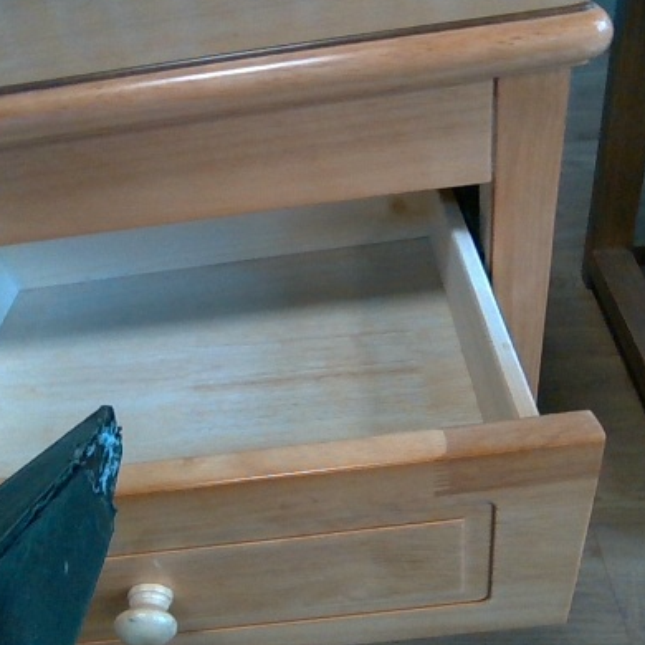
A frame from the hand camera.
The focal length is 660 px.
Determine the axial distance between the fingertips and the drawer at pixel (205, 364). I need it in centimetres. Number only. 26.9
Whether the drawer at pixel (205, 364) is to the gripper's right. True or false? False.
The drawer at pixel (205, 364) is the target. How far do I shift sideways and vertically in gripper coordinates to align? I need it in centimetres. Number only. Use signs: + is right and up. (-8.5, -19.9)
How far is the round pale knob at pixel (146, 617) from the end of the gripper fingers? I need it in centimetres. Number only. 21.2
